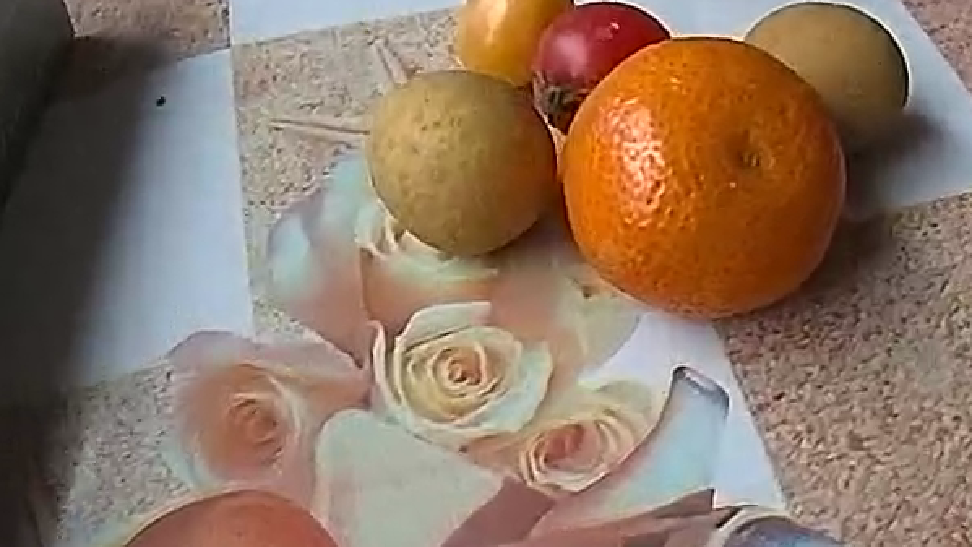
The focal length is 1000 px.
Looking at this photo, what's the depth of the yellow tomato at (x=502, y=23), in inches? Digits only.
6
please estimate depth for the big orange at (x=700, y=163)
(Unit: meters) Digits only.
0.12
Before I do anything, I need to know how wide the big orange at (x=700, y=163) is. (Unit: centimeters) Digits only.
4
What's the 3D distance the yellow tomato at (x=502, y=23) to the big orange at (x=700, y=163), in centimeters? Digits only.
5
